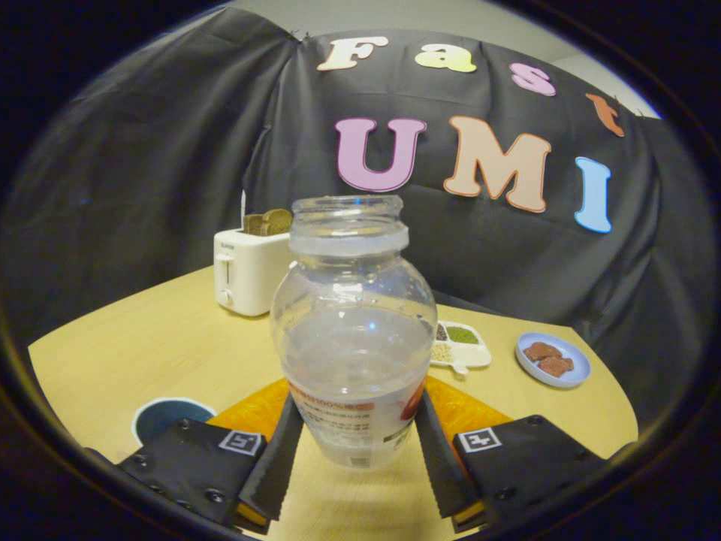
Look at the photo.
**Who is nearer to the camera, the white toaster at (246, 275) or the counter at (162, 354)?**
the counter

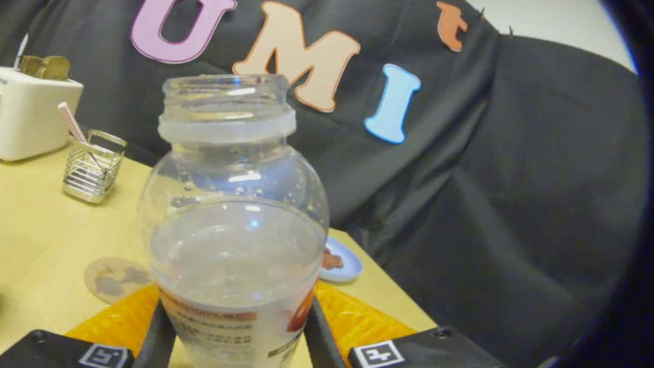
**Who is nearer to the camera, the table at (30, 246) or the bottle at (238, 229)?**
the bottle

